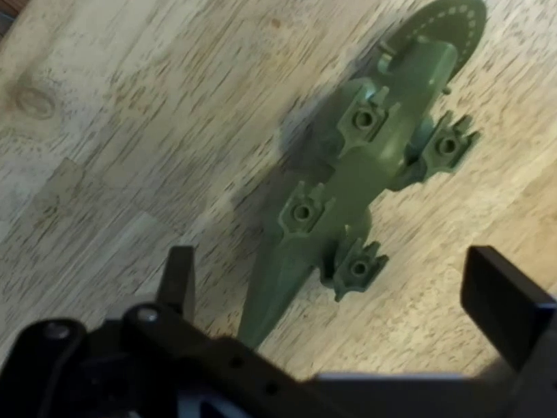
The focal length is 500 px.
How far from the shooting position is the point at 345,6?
21.3 cm

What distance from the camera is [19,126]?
0.20 meters

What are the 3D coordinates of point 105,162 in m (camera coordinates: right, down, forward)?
(-0.077, -0.020, 0.216)

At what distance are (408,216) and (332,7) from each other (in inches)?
4.39

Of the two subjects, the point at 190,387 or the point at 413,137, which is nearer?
the point at 190,387

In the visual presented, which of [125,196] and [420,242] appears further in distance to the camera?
[420,242]

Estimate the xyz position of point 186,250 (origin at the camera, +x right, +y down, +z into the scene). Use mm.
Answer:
(-28, 13, 150)

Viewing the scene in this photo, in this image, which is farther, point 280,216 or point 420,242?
point 420,242

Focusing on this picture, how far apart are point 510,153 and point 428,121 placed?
9.4 centimetres

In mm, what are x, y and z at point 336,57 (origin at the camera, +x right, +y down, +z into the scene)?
(25, -66, 221)

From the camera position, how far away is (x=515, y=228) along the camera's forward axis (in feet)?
0.93

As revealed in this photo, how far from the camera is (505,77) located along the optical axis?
0.24 metres

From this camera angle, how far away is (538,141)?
10.34 inches

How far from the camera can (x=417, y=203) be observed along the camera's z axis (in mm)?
262

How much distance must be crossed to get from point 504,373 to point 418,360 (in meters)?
0.06

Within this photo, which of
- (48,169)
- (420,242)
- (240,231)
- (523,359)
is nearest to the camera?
(523,359)

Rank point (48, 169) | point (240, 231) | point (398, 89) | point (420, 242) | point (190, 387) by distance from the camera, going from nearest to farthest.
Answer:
point (190, 387) < point (398, 89) < point (48, 169) < point (240, 231) < point (420, 242)

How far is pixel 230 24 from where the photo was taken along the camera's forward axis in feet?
0.67

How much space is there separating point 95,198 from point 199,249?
0.06 m

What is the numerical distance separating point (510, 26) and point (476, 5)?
0.200 ft

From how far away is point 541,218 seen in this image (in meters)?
0.28

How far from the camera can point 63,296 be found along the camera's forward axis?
0.783 ft

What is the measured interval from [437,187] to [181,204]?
0.13 metres
